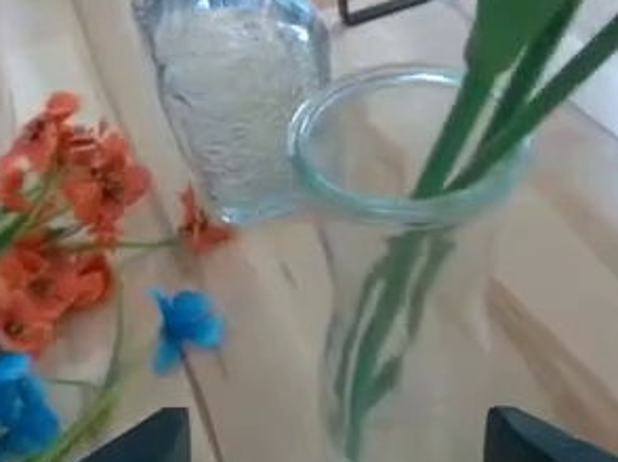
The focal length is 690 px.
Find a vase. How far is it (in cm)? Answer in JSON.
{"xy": [230, 24], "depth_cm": 24.3}
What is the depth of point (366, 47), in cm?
39.5
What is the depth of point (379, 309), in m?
0.155
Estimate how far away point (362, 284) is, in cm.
14.7
